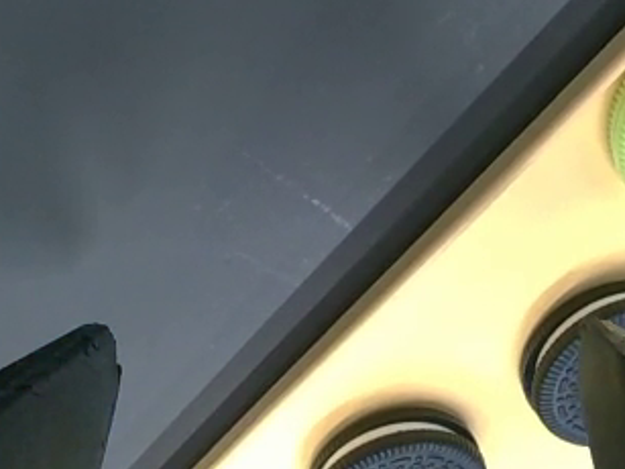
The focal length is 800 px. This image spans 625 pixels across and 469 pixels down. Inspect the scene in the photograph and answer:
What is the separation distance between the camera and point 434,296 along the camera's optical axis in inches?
7.18

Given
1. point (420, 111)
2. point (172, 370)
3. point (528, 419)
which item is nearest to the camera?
point (420, 111)

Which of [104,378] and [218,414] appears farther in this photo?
[218,414]

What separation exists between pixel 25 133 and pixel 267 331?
0.069 meters

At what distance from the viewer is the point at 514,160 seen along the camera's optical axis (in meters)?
0.157

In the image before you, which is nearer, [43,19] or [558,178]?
[43,19]

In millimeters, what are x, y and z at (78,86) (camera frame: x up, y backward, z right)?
(27, -146, -43)

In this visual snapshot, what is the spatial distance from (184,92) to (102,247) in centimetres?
3.8

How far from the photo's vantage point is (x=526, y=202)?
174mm

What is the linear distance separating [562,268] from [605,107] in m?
0.041

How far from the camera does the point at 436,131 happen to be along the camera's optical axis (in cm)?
16.4

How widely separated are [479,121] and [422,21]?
26 mm

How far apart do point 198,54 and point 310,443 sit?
0.337 feet

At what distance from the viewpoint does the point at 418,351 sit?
191 mm

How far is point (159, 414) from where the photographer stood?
191mm

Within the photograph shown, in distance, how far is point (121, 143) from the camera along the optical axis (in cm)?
15.4

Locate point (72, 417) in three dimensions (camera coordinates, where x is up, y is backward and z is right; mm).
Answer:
(-29, -127, -38)

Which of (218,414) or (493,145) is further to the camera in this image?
(218,414)

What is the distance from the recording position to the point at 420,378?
19.5 cm

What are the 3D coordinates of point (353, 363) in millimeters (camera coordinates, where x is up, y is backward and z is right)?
(-31, -189, 10)

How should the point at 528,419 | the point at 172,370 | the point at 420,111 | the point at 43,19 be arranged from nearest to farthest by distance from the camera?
the point at 43,19
the point at 420,111
the point at 172,370
the point at 528,419

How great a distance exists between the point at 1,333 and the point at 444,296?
0.098 meters

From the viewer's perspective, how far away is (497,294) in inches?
7.31
